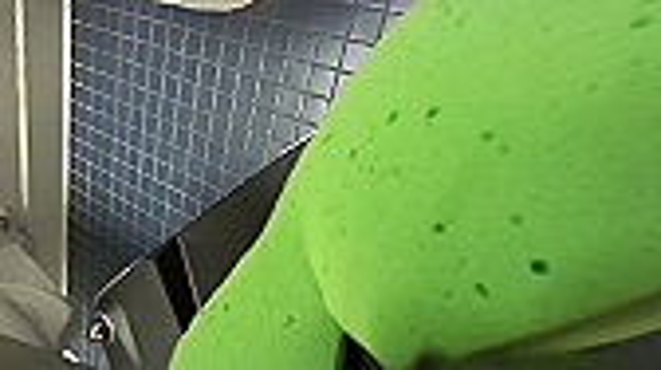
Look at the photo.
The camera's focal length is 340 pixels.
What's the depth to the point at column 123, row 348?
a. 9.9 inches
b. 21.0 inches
b. 21.0 inches
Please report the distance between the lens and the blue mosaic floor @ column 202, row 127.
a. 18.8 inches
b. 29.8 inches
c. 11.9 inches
b. 29.8 inches
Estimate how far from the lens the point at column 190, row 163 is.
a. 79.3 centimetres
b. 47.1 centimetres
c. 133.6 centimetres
a. 79.3 centimetres
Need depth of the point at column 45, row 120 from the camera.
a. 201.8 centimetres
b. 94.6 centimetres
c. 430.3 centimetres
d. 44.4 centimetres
b. 94.6 centimetres
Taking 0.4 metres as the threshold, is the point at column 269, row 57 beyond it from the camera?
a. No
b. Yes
b. Yes
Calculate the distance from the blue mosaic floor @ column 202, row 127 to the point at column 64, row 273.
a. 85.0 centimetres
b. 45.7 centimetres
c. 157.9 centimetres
a. 85.0 centimetres
